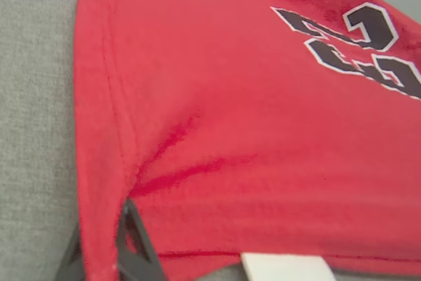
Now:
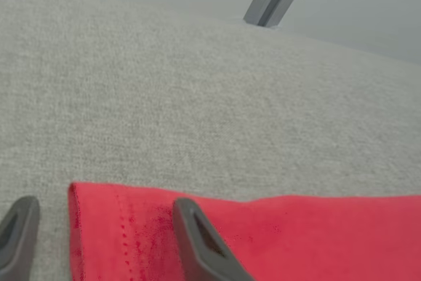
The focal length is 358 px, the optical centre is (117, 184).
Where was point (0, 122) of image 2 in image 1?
out of view
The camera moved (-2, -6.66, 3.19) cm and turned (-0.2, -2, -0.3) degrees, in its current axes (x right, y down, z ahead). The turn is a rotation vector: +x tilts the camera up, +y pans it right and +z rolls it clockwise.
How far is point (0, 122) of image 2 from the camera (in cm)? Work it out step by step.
In image 1: out of view, so can't triangulate
Depth by eye: about 13.3 cm
